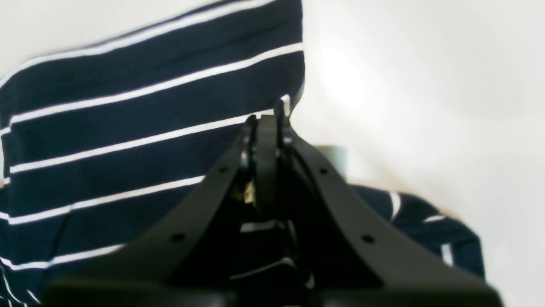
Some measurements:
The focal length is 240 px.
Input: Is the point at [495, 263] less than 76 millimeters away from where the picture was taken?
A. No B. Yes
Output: A
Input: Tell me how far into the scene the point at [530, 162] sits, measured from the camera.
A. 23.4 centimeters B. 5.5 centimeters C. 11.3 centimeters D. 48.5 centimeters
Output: C
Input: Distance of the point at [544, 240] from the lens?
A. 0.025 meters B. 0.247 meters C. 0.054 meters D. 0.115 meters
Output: D
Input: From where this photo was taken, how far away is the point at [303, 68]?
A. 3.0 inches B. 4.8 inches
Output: B
